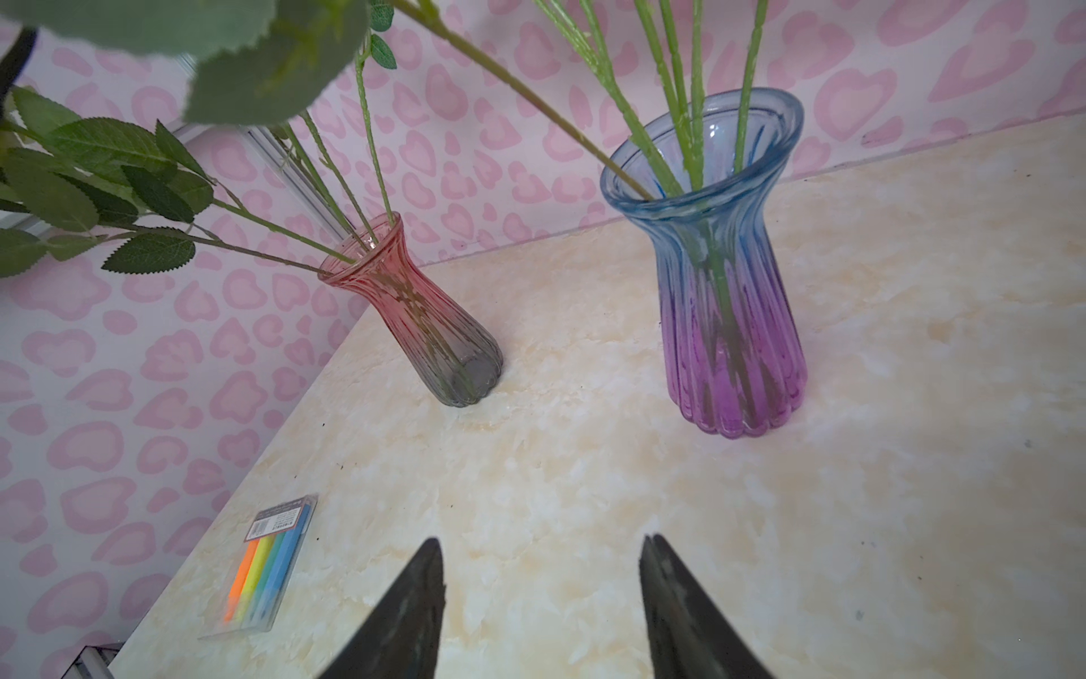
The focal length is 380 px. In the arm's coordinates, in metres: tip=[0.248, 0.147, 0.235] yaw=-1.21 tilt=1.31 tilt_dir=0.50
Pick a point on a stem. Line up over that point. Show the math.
Stem: at (741, 125)
Going straight down, the gripper lands: below the image
Offset right in the image ≈ 0.119 m
Offset up in the image ≈ 0.196 m
Image right, in the arm's axes = (cos(yaw), sin(yaw)) = (cos(-1.21), sin(-1.21)) = (0.353, -0.936)
Image up, in the arm's axes = (-sin(yaw), cos(yaw)) = (0.936, 0.353)
Move = offset right × image right + offset up × image up = 0.119 × (0.353, -0.936) + 0.196 × (0.936, 0.353) = (0.225, -0.042) m
Goal = tip + move = (0.248, 0.147) + (0.225, -0.042) = (0.473, 0.105) m
Length of the move = √(0.225² + (-0.042)²) = 0.229 m
Lined up before the move (within 0.02 m)? 0.229 ≥ 0.02, so no
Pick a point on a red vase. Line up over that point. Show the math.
Red vase: at (450, 347)
Going straight down, the gripper lands: below the image
Offset right in the image ≈ -0.179 m
Offset up in the image ≈ 0.278 m
Image right, in the arm's axes = (cos(yaw), sin(yaw)) = (cos(-1.21), sin(-1.21)) = (0.353, -0.936)
Image up, in the arm's axes = (-sin(yaw), cos(yaw)) = (0.936, 0.353)
Move = offset right × image right + offset up × image up = -0.179 × (0.353, -0.936) + 0.278 × (0.936, 0.353) = (0.197, 0.266) m
Goal = tip + move = (0.248, 0.147) + (0.197, 0.266) = (0.445, 0.413) m
Length of the move = √(0.197² + 0.266²) = 0.331 m
Lined up before the move (within 0.02 m)? 0.331 ≥ 0.02, so no
